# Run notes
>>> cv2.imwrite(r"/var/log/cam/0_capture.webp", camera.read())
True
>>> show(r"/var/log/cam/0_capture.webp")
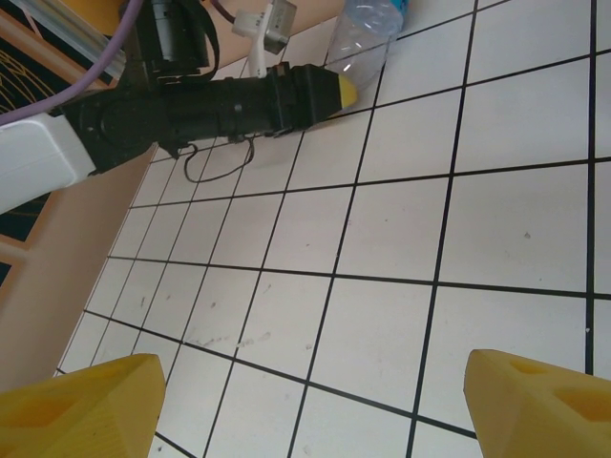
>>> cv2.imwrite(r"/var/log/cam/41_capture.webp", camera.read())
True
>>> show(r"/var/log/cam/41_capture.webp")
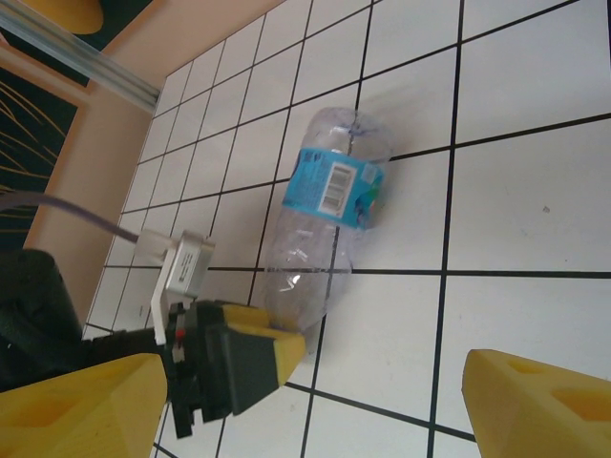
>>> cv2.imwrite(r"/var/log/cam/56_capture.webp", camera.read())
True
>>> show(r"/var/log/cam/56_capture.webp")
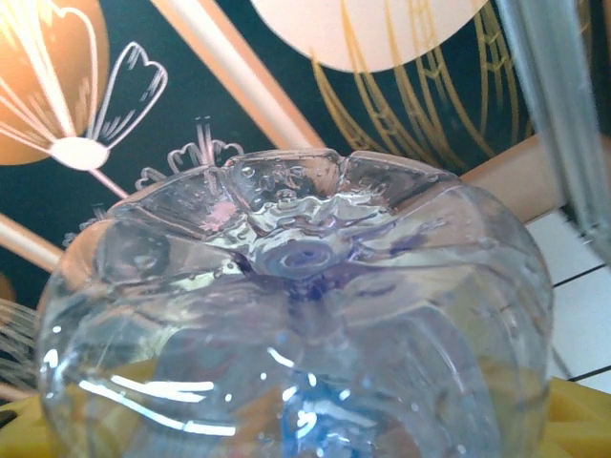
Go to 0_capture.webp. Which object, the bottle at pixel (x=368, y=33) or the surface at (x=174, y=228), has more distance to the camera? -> The surface at (x=174, y=228).
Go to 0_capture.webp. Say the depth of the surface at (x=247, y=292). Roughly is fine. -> Approx. 17 inches.
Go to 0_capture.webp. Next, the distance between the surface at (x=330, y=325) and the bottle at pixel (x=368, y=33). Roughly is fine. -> Approx. 15 inches.
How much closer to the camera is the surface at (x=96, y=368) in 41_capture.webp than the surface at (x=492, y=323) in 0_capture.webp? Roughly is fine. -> 7 inches.
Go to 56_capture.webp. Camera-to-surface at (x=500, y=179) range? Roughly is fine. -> Approx. 19 inches.
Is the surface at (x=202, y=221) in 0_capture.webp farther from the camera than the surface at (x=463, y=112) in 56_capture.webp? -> Yes.
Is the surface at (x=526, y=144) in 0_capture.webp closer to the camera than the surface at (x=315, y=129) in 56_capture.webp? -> Yes.
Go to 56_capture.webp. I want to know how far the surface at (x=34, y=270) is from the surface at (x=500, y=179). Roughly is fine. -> Approx. 24 inches.
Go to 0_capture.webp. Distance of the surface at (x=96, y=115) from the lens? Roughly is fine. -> Approx. 12 inches.
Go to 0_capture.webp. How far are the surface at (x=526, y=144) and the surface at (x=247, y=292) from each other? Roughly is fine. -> Approx. 12 inches.
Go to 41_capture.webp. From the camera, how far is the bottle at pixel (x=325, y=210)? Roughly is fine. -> Approx. 11 inches.
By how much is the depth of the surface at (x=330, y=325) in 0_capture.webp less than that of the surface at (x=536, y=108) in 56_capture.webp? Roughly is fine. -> 3 inches.
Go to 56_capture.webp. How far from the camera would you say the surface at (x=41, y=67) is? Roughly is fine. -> Approx. 14 inches.
